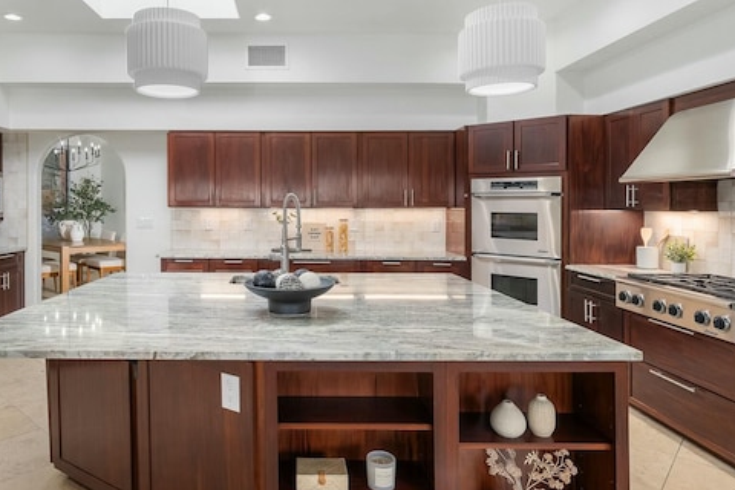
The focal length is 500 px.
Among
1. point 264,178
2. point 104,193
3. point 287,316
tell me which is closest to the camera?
point 287,316

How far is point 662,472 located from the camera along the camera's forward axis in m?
2.83

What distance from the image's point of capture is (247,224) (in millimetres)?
5701

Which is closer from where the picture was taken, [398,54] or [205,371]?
[205,371]

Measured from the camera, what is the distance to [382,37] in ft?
16.4

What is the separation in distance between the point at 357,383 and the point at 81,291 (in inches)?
70.7

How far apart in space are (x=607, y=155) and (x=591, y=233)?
27.5 inches

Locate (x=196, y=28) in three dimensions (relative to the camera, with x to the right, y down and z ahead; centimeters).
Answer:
(-80, -102, 231)

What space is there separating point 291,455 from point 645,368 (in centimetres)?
262

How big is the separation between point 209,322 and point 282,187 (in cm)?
331

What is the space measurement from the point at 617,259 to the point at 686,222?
25.0 inches

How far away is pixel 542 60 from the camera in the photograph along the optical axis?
215 cm

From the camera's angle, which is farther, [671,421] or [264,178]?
[264,178]

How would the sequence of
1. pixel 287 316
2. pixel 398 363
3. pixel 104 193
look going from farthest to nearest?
pixel 104 193
pixel 287 316
pixel 398 363

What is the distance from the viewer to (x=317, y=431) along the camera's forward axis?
2.05 m

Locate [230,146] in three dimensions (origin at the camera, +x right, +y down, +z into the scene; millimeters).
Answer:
(-1466, -1066, 5334)

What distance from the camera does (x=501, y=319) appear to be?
2.20 metres

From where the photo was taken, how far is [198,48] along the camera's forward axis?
2.31 metres

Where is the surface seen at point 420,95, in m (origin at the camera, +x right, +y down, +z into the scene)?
(0.59, -1.68, 5.50)

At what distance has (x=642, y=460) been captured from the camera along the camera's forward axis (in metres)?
2.96

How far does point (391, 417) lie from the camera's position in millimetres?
1875

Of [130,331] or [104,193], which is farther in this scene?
[104,193]

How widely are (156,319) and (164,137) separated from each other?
4199 millimetres
